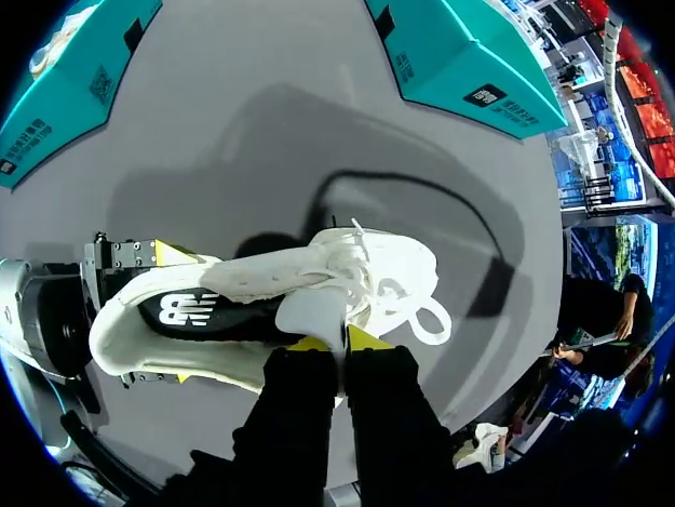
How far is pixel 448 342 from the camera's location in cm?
28.8

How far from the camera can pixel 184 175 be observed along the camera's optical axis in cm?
18.1

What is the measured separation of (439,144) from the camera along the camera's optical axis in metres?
0.272

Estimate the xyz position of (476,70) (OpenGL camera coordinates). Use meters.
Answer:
(0.161, 0.209, -0.163)

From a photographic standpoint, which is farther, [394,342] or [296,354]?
[394,342]

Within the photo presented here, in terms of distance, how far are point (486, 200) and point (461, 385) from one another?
31.7 centimetres

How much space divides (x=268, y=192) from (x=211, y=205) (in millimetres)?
58

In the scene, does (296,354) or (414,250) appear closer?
(296,354)

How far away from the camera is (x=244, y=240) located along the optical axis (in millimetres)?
205

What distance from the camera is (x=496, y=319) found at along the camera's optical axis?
32.6cm

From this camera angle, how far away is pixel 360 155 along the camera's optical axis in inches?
9.31

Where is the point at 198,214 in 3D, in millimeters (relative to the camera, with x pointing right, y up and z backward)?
(-134, 36, -189)

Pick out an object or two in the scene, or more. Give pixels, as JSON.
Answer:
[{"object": "white tongue", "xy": [312, 314]}]

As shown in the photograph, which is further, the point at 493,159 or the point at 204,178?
the point at 493,159

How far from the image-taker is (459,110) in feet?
0.882

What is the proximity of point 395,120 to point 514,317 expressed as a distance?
0.429m

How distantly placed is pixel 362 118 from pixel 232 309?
243 millimetres

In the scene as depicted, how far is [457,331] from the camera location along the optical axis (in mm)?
293
